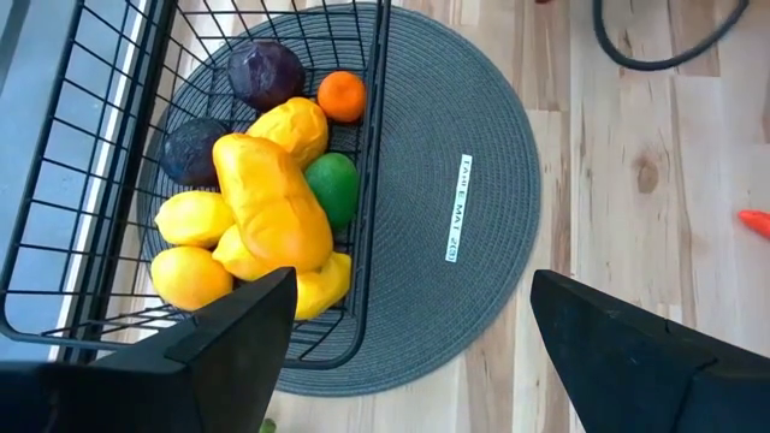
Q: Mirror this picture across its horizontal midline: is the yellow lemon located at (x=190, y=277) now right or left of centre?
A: Left
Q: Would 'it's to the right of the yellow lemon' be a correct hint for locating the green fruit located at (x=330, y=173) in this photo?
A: Yes
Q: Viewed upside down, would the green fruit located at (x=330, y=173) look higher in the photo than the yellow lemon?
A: No
